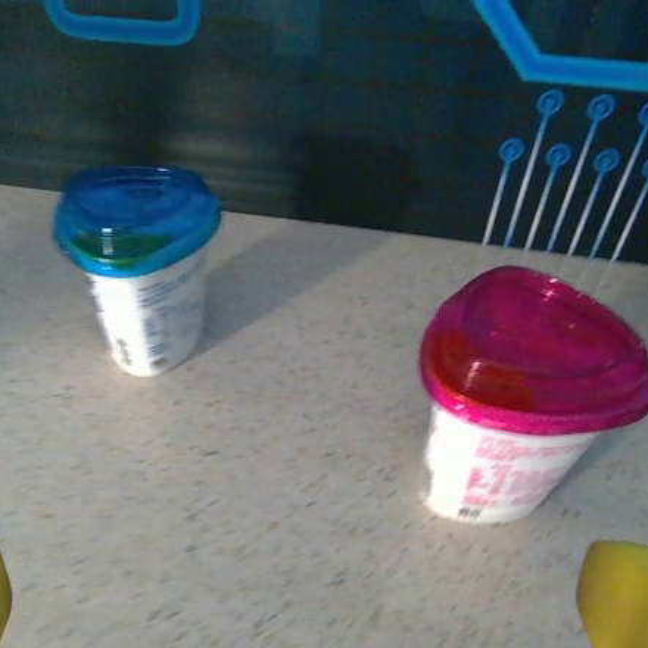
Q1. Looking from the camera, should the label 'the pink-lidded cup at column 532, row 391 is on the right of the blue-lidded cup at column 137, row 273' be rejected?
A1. No

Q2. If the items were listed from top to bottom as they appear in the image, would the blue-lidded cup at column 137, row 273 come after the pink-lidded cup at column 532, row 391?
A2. No

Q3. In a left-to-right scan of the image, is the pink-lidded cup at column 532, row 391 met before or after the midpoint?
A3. After

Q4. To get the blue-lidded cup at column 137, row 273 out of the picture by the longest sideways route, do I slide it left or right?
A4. Right

